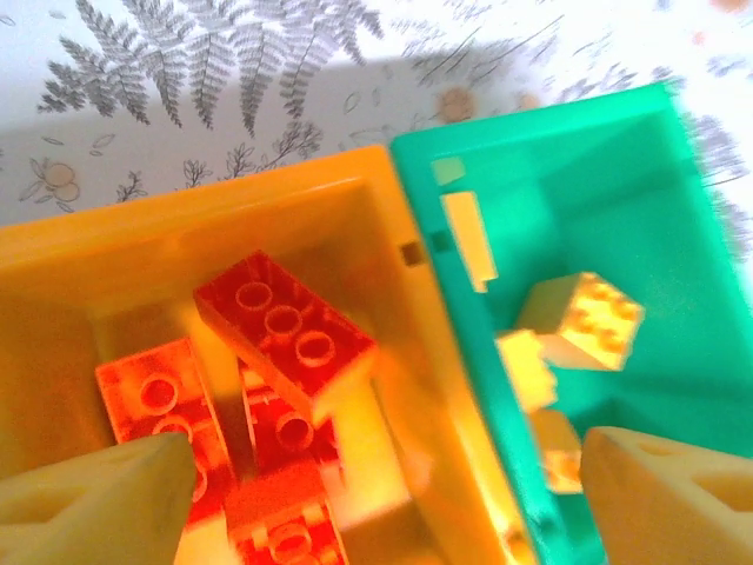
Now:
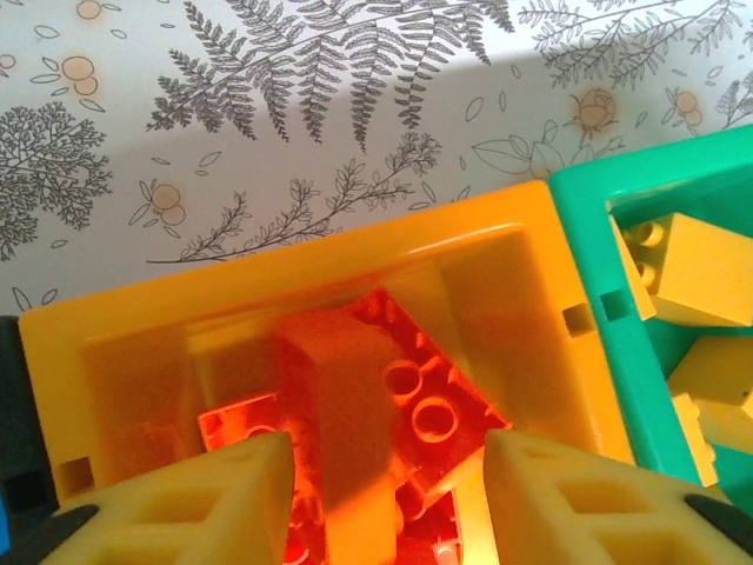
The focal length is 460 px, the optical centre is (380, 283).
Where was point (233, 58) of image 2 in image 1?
[125, 50]
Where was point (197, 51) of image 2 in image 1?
[88, 41]
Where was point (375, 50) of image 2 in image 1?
[261, 49]
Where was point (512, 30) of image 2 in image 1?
[382, 37]
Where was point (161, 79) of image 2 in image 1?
[52, 65]
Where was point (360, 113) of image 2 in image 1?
[248, 104]
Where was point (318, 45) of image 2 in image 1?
[208, 42]
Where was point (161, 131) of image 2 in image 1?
[54, 114]
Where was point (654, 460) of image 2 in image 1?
[475, 360]
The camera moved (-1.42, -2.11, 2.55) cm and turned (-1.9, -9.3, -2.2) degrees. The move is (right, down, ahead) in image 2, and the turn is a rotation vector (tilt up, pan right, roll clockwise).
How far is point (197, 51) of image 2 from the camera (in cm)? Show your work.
In image 1: (88, 41)
Lens distortion: small
Without the rotation = (88, 41) rotated by (1.9, 9.3, 2.2) degrees = (189, 33)
Disparity in y = 33 − 51 = -18 px
Pixels from centre = 33 − 283 = -250 px
Depth = (focal length × move down − pixels from centre × move ahead) / disparity = (460 × (-2.11) − (-250) × 2.55) / (-18) = (-970.6 − (-637.5)) / (-18) = -333.1 / (-18) = 18.5 cm
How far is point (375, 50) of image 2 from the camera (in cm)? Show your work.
In image 1: (261, 49)
Lens distortion: small
Without the rotation = (261, 49) rotated by (1.9, 9.3, 2.2) degrees = (346, 33)
Disparity in x = 346 − 375 = -29 px
Pixels from centre = 346 − 380 = -34 px
Depth = (focal length × move right − pixels from centre × move ahead) / disparity = (460 × (-1.42) − (-34) × 2.55) / (-29) = (-653.2 − (-86.7)) / (-29) = -566.5 / (-29) = 19.5 cm
